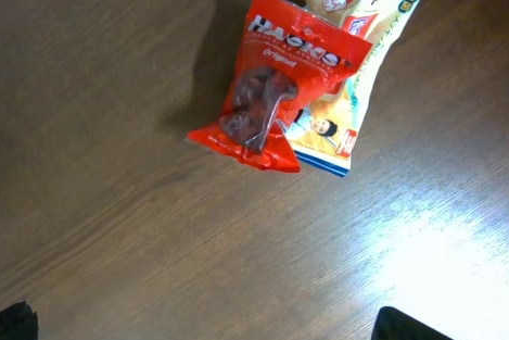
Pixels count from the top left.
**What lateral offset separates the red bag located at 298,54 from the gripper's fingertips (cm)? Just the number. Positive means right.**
8.2

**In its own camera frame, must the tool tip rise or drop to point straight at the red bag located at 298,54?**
up

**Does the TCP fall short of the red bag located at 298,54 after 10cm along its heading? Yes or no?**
Yes

